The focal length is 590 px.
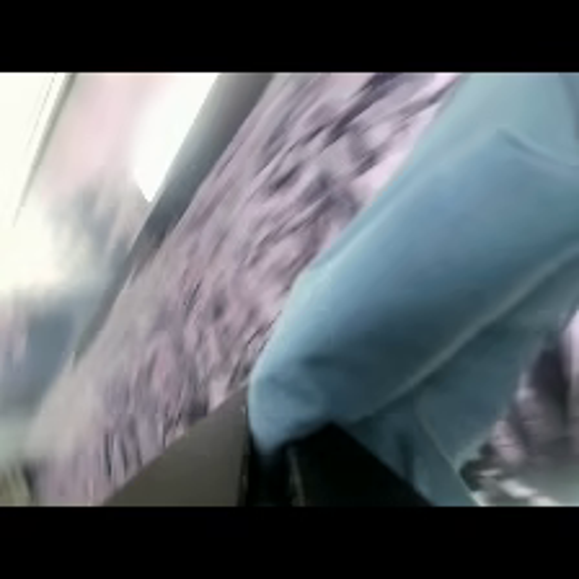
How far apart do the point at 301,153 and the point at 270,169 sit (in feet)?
0.142

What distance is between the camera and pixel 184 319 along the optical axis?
70.4cm

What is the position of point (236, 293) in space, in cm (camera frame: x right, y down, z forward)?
(-1.6, -3.0, 63.4)

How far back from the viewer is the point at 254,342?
24.12 inches

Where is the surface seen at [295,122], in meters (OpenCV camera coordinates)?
(0.043, -0.192, 0.571)

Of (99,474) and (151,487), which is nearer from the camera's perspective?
(151,487)

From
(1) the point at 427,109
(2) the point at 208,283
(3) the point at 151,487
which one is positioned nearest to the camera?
(3) the point at 151,487

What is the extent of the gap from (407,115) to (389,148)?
0.095 feet

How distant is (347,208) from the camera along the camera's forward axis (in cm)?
52.4

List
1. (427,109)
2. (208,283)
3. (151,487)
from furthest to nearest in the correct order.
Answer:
(208,283) > (427,109) > (151,487)

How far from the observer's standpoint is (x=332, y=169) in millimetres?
536

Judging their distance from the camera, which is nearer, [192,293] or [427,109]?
[427,109]

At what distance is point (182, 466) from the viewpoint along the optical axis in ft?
0.437

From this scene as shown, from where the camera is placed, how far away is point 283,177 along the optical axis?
58.2 centimetres

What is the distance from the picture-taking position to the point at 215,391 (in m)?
0.659

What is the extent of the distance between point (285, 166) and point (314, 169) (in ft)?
0.125

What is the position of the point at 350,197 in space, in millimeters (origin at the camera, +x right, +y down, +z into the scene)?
(87, -109, 522)

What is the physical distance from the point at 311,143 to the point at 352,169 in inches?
2.32

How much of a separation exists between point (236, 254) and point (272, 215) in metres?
0.065

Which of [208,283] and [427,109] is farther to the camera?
[208,283]

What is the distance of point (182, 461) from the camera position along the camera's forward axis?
0.135m

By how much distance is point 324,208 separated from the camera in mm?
543

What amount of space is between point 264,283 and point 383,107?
200mm
